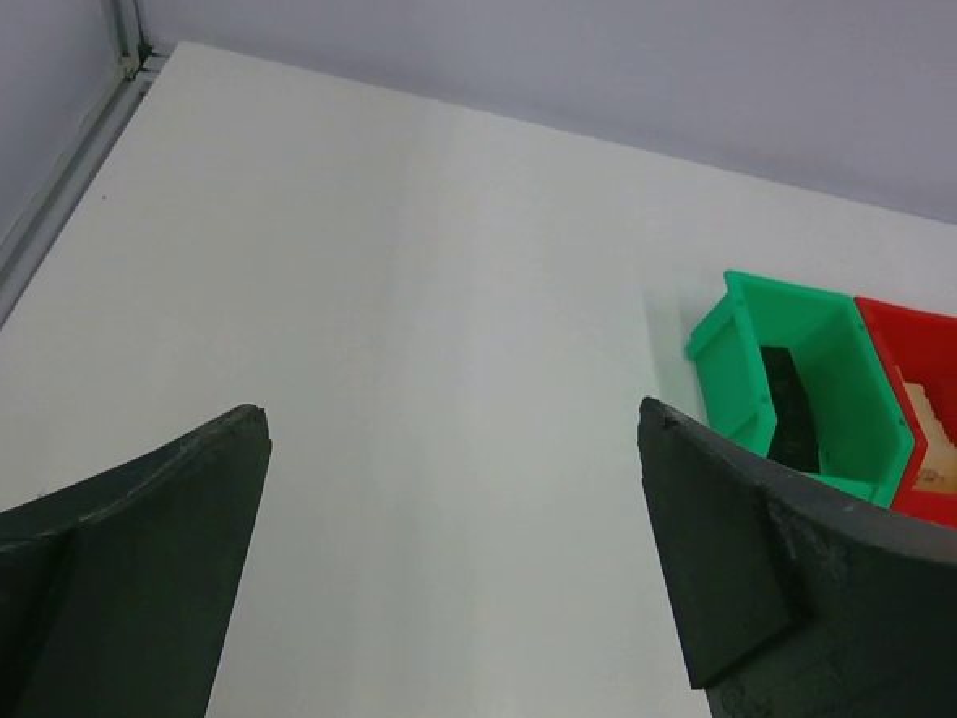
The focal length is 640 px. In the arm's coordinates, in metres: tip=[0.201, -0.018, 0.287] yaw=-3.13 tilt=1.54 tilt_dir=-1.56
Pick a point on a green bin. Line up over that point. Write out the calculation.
Green bin: at (730, 352)
Spot straight below the gripper: (345, 659)
Gap right in the image ≈ 0.271 m
Gap up in the image ≈ 0.221 m
Image right, in the arm's axes = (cos(yaw), sin(yaw)) = (cos(-3.13), sin(-3.13)) = (-1.000, -0.012)
Image up, in the arm's axes = (-sin(yaw), cos(yaw)) = (0.012, -1.000)
Move = gap right × image right + gap up × image up = 0.271 × (-1.000, -0.012) + 0.221 × (0.012, -1.000) = (-0.268, -0.224) m
Target = tip + move = (0.201, -0.018) + (-0.268, -0.224) = (-0.067, -0.242) m
Length of the move = √((-0.268)² + (-0.224)²) = 0.349 m
Lined up before the move (within 0.02 m)? 0.349 ≥ 0.02, so no
